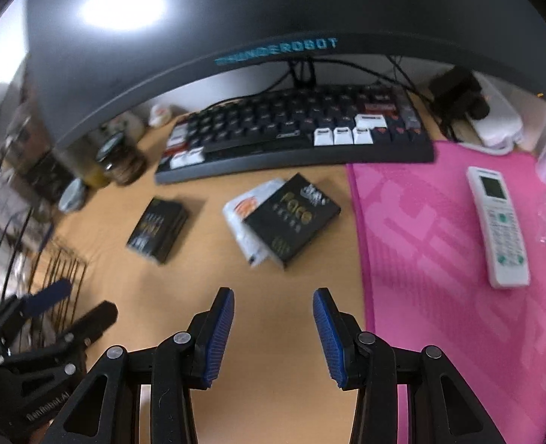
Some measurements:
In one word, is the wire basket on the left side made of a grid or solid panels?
Grid
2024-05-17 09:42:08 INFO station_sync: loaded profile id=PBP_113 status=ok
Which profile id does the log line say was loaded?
PBP_113
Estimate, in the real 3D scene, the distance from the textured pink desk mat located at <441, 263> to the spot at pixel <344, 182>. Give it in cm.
approx. 11.1 cm
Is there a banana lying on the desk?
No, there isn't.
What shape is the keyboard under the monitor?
A long rectangle
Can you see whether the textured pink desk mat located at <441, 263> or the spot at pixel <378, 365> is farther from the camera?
the textured pink desk mat located at <441, 263>
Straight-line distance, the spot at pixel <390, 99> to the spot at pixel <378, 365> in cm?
approx. 24.9 cm
